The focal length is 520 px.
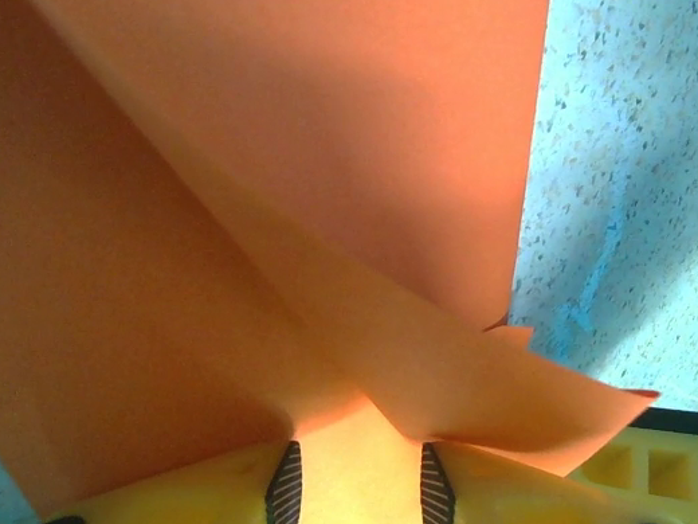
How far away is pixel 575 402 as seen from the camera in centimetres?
11.0

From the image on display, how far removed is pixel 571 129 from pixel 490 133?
1.10 inches

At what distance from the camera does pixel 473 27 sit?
83mm

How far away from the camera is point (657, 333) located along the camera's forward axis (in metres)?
0.206

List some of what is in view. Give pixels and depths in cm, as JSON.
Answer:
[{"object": "paper", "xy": [258, 192], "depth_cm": 6.9}]

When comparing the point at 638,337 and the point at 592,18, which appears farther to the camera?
the point at 638,337

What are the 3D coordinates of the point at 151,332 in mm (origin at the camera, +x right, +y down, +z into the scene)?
(-25, 9, 67)

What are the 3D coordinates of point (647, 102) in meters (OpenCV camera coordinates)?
(0.075, -0.040, 0.129)

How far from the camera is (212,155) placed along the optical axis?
6.4cm

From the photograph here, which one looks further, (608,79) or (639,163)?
(639,163)

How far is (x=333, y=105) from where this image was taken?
2.84 inches

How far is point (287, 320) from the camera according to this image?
8.1 cm

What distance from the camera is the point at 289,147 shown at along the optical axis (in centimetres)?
7.0

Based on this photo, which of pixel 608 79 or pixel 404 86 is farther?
pixel 608 79

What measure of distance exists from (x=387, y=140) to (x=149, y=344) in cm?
4.5

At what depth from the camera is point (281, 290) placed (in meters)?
0.078

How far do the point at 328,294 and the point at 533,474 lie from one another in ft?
0.131

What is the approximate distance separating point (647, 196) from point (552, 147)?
6.0 cm
